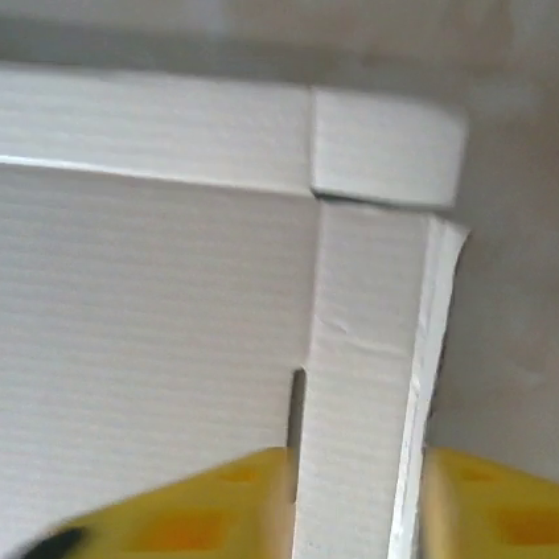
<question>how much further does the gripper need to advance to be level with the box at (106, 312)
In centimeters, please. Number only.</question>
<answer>5.8</answer>
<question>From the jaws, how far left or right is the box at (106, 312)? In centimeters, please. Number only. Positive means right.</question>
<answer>-7.1</answer>
